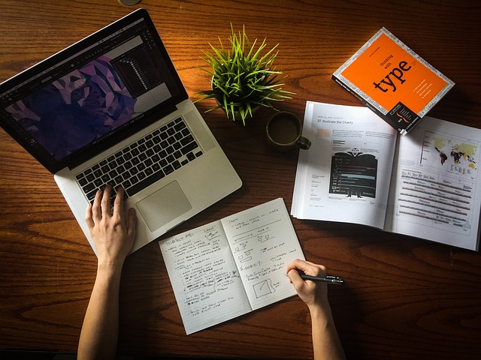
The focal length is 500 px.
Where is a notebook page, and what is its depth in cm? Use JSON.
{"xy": [204, 277], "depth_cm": 111.1}
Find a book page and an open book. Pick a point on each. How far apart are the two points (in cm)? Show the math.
Book page: pixel (343, 166), depth: about 114.1 cm
Open book: pixel (232, 265), depth: about 112.1 cm
Offset in the image plane: about 33.9 cm
Depth offset = 114.1 - 112.1 = 2.0 cm
Total distance = sqrt(offset in the image plane^2 + depth offset^2) = sqrt(33.9^2 + 2.0^2) = 34.0 cm
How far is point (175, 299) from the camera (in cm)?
110.3
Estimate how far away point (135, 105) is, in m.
1.070
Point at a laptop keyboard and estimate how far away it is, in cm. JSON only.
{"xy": [142, 161], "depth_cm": 112.4}
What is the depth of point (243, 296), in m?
1.105
